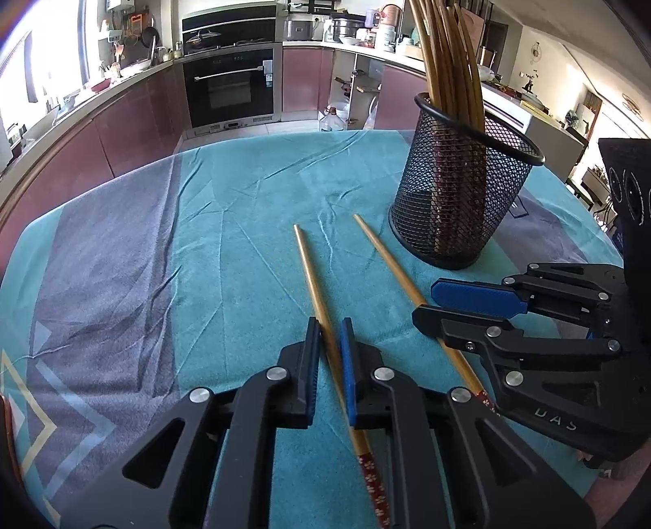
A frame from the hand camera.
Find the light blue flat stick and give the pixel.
Light blue flat stick not found.

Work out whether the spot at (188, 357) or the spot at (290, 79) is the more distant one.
spot at (290, 79)

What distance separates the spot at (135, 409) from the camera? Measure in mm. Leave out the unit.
83

